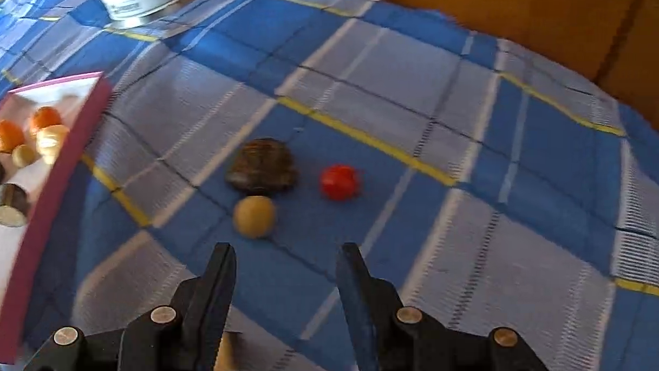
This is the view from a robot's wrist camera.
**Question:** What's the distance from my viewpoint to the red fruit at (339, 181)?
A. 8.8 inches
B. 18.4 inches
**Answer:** A

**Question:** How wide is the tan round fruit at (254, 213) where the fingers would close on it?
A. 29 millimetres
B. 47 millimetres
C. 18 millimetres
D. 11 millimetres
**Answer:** A

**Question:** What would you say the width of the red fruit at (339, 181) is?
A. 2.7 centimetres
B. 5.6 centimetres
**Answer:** A

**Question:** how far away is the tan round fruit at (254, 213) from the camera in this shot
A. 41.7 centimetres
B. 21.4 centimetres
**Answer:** B

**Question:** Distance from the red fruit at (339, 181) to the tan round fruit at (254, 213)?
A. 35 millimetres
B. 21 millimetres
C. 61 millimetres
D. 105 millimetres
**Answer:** C

